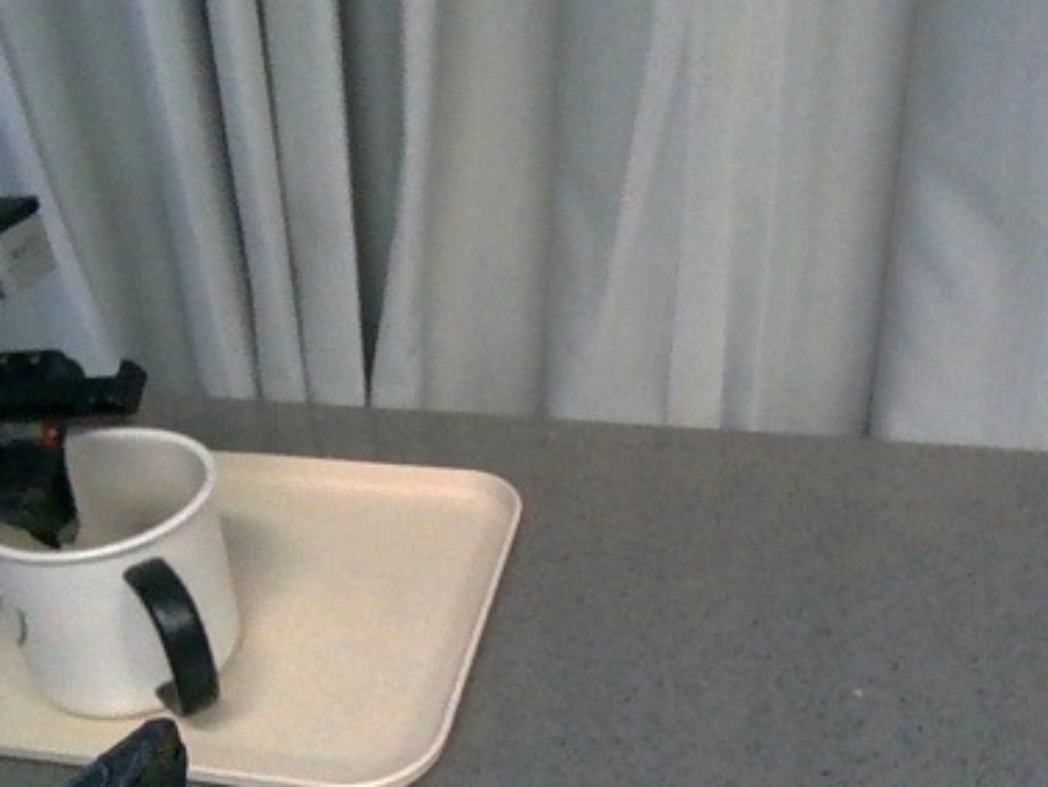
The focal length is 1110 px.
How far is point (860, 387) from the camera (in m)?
0.63
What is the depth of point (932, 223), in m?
0.55
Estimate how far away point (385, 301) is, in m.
0.63
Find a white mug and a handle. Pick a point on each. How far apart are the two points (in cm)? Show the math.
White mug: pixel (123, 615), depth ≈ 40.0 cm
Handle: pixel (193, 691), depth ≈ 40.8 cm
Difference across the image ≈ 3.6 cm
Depth difference = 40.8 − 40.0 = 0.8 cm
Total distance = √(difference across the image² + depth difference²) = √(3.6² + 0.8²) = 3.7 cm
